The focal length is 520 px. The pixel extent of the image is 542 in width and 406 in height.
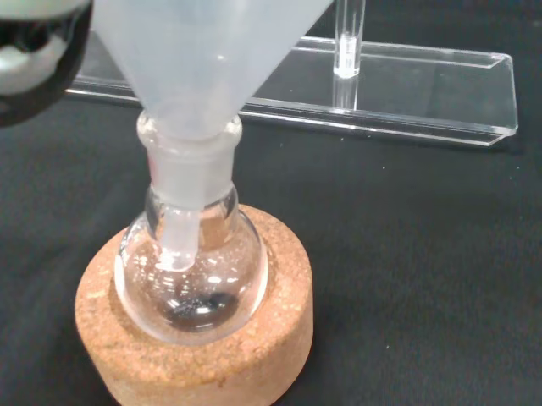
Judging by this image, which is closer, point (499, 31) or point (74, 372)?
point (74, 372)

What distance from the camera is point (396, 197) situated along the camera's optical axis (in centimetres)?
24.9

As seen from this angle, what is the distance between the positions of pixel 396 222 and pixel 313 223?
38mm

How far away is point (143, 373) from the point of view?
0.471ft

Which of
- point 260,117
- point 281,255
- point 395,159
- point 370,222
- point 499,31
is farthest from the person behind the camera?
point 499,31

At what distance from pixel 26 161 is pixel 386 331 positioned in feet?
0.684

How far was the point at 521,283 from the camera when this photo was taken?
20.7 cm

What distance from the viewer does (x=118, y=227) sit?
0.239 m

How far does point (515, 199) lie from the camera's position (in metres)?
0.245

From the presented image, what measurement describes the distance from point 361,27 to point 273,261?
0.632 ft

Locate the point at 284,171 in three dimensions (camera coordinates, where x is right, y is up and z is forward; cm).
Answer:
(0.6, 1.7, 26.8)

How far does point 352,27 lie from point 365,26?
11.0 centimetres

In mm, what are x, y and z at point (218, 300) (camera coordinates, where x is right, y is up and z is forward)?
(-16, -28, 149)

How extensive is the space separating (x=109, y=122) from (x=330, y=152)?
13.4 centimetres

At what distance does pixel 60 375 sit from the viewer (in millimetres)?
183

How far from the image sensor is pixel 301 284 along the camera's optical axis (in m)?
0.164

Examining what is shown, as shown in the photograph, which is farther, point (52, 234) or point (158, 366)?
point (52, 234)

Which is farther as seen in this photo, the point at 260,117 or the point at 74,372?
the point at 260,117

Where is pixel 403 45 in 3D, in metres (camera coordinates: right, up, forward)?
(0.089, 0.109, 0.357)

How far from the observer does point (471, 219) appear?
0.236 m

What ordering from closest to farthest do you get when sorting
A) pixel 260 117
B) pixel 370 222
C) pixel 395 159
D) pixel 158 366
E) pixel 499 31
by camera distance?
pixel 158 366, pixel 370 222, pixel 395 159, pixel 260 117, pixel 499 31

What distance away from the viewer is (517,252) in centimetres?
22.0

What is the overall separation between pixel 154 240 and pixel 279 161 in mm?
136
